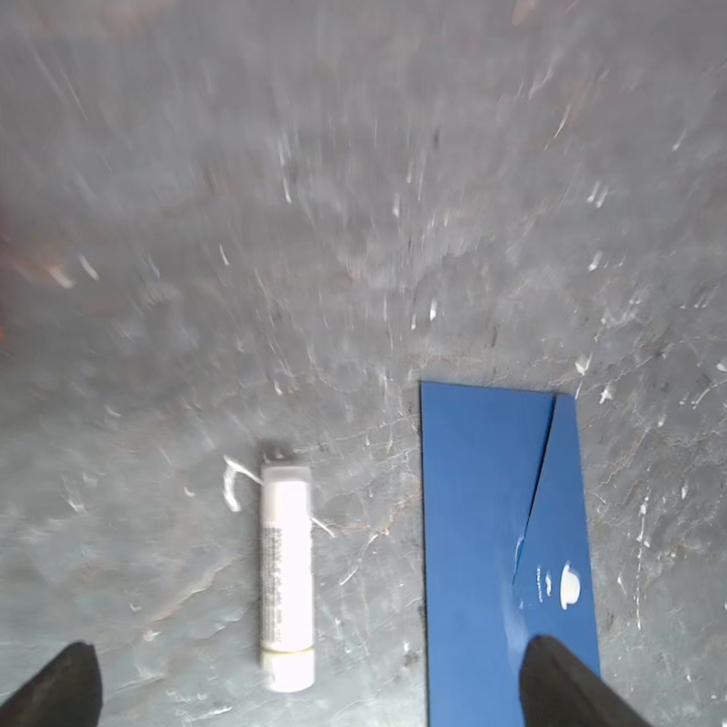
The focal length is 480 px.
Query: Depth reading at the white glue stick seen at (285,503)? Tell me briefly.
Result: The camera is 24.5 cm from the white glue stick seen at (285,503).
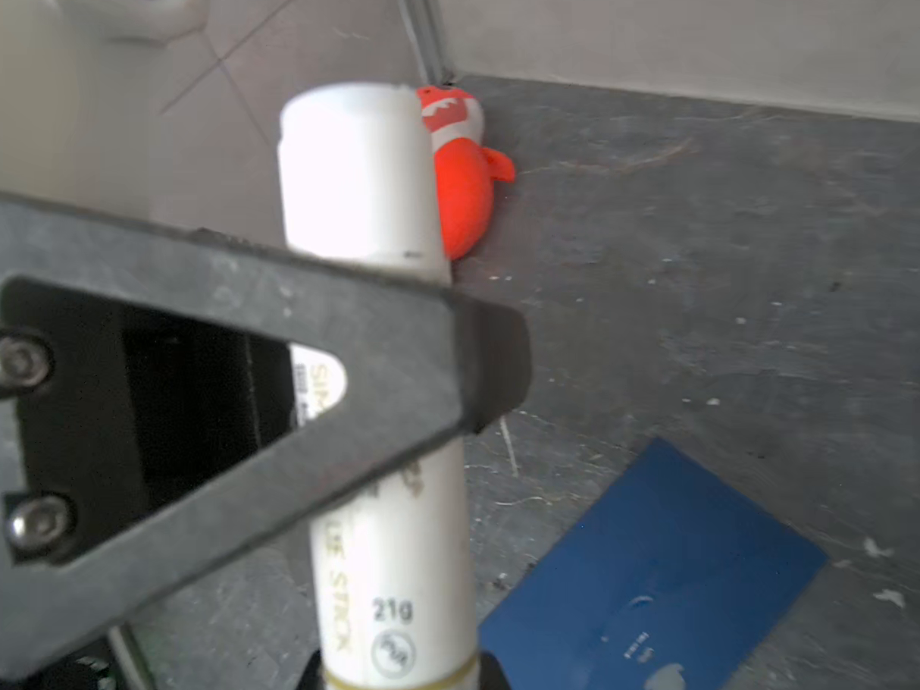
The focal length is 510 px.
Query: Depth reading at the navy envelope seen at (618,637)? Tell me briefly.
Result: The camera is 30.0 cm from the navy envelope seen at (618,637).
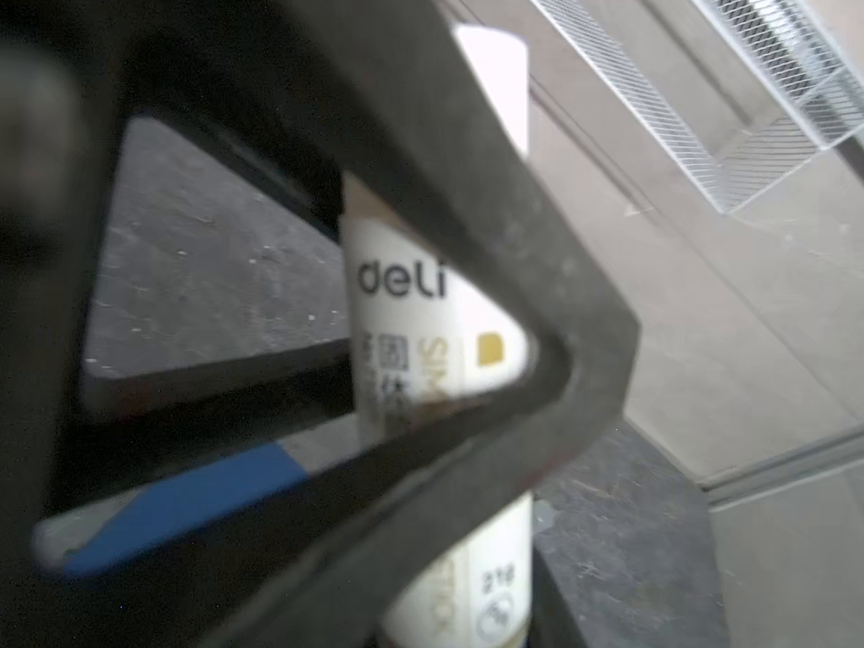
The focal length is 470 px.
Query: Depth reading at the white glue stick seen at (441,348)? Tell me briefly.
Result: The camera is 5.0 cm from the white glue stick seen at (441,348).
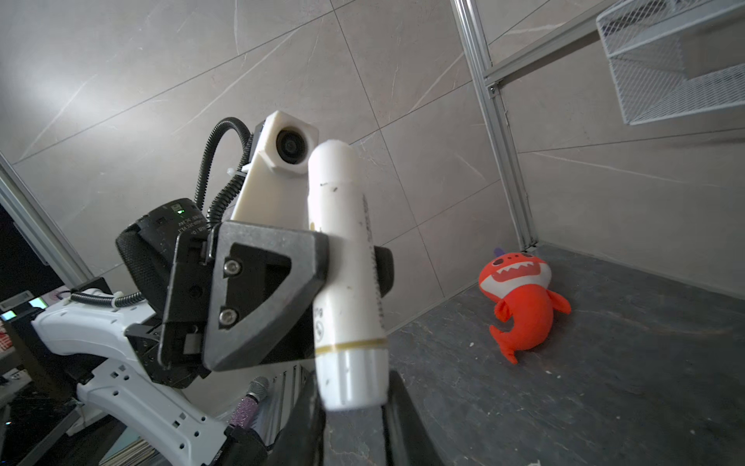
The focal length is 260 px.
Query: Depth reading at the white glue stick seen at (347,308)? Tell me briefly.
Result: The camera is 8.2 cm from the white glue stick seen at (347,308).
